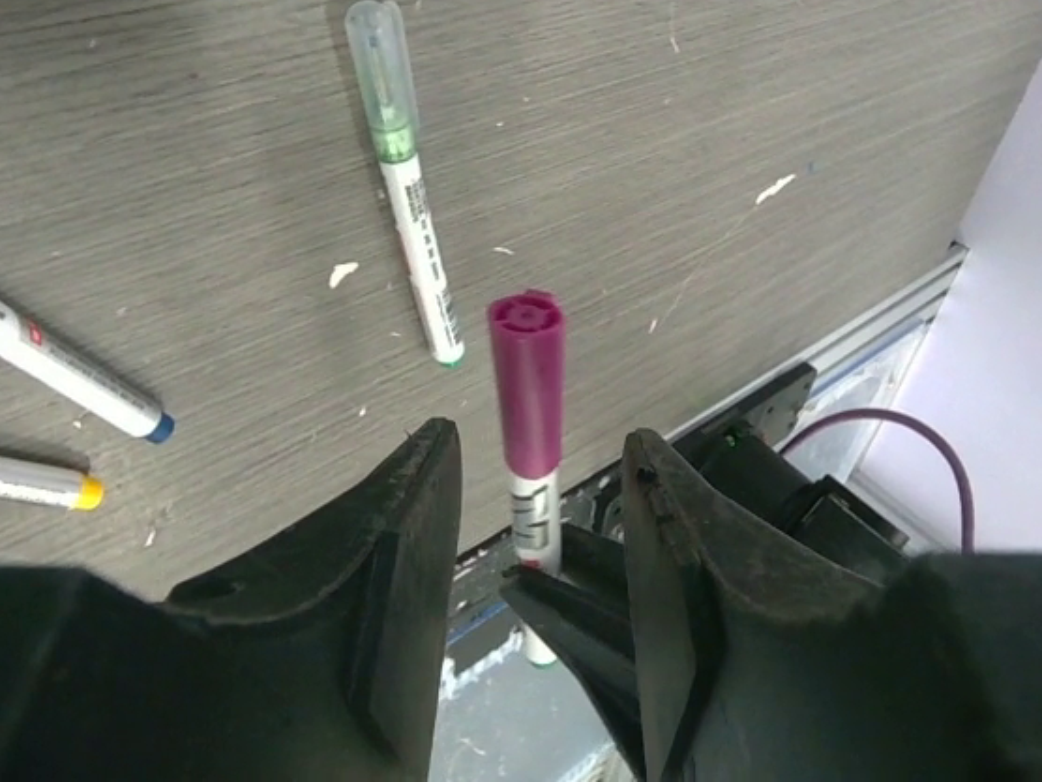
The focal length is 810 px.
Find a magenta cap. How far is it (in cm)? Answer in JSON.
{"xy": [525, 314], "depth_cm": 12.5}
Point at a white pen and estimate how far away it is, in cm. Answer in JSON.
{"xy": [377, 42], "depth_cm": 20.3}
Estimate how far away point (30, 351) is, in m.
0.19
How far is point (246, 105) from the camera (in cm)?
19.9
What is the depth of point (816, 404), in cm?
62.5
